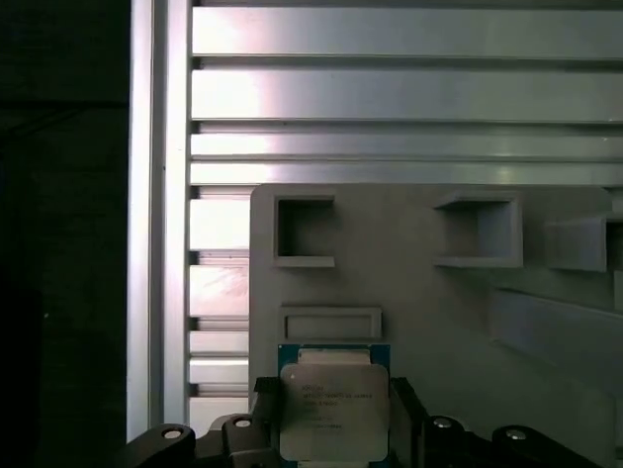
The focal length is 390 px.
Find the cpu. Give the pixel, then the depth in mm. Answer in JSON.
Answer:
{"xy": [333, 412], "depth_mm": 151}

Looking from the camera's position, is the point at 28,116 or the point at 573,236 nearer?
the point at 573,236

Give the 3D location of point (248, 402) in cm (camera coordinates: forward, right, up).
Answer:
(23.1, -3.7, -10.0)

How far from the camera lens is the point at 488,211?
22.1 centimetres

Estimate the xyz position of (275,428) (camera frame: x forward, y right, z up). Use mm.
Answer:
(133, -12, -67)

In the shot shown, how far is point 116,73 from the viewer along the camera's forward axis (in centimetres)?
108.9

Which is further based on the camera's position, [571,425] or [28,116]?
[28,116]

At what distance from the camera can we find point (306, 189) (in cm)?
23.7

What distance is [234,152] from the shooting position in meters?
0.24

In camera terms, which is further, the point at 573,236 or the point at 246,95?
the point at 246,95

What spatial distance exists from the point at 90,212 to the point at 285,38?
1025mm

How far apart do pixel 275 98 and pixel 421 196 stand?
0.11 m

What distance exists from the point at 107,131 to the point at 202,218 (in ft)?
3.35

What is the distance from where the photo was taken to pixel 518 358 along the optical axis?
0.763ft

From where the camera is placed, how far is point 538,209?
0.24 meters

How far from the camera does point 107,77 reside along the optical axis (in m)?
1.09

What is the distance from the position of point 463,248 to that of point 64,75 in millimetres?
1246

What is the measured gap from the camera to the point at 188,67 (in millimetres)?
243

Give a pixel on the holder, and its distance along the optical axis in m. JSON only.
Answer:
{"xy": [441, 284], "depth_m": 0.233}
